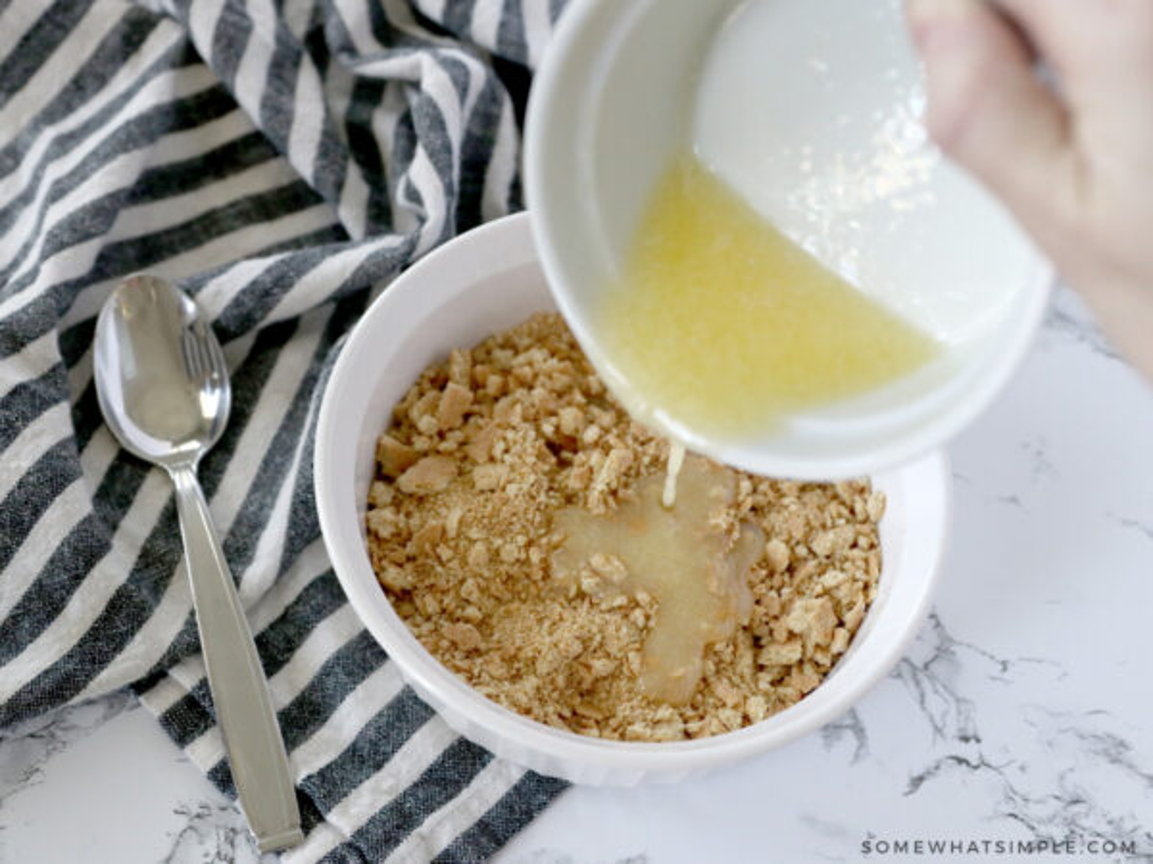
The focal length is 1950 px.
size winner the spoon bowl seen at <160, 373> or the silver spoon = silver spoon
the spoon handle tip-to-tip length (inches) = 4
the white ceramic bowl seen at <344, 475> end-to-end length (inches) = 7
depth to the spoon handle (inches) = 22
